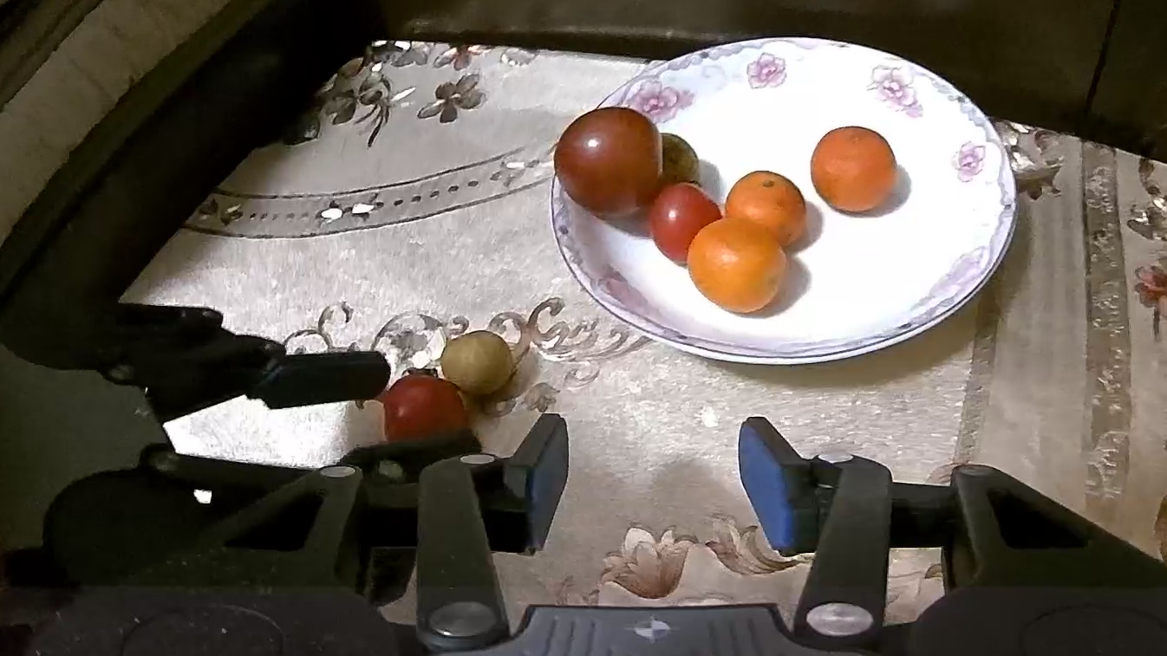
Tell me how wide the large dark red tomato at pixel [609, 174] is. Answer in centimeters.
I'd say 4.3cm.

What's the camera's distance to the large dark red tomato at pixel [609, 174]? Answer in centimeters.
The large dark red tomato at pixel [609, 174] sits about 23.2cm away.

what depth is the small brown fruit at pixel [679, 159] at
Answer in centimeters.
Looks like 25.6cm.

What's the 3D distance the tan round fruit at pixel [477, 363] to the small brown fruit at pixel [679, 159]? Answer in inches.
Estimated: 4.4in.

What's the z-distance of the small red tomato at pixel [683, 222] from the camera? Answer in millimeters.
It's 234mm away.

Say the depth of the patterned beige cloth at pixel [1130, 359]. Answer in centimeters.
The patterned beige cloth at pixel [1130, 359] sits about 19.2cm away.

